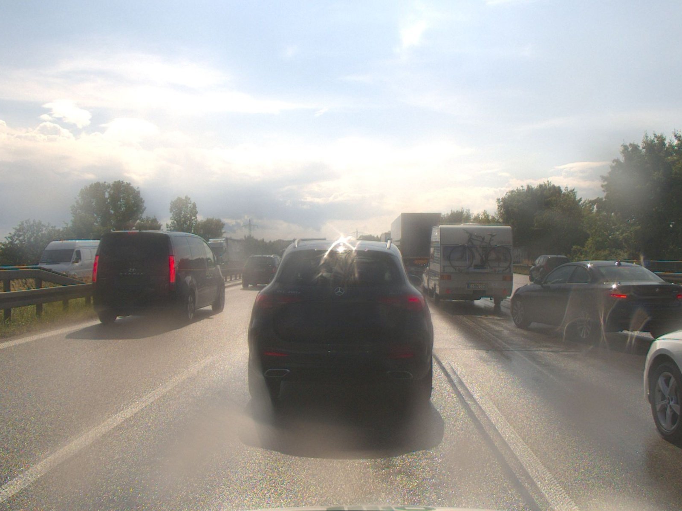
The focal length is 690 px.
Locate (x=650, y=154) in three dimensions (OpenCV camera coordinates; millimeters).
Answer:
(19860, -6199, 44056)

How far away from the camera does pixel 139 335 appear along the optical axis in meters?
12.9

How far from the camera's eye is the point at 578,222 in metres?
64.3

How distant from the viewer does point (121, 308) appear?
1386 cm

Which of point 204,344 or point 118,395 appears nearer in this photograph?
point 118,395

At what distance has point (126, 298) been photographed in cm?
1382

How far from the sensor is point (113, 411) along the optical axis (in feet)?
21.7

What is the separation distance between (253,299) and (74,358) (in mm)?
5135

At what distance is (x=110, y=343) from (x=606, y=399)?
801 centimetres

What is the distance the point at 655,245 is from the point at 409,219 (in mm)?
16025

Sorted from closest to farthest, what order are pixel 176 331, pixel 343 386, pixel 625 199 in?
pixel 343 386 → pixel 176 331 → pixel 625 199

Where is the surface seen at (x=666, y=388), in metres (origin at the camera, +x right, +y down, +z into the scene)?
(2.83, 1.11, 5.99)

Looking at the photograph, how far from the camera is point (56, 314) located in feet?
48.0

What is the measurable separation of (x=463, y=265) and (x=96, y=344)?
1140 cm

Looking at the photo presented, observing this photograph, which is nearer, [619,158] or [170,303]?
[170,303]

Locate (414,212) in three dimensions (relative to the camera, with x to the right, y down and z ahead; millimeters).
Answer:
(4625, -2581, 43475)

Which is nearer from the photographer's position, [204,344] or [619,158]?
[204,344]

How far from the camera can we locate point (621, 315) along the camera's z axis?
11520 millimetres

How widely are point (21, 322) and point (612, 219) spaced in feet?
161

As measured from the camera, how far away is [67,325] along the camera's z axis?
48.5ft

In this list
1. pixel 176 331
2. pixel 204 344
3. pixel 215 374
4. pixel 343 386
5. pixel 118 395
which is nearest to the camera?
pixel 343 386

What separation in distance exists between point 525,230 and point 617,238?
19.4 m

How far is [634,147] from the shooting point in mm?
45562
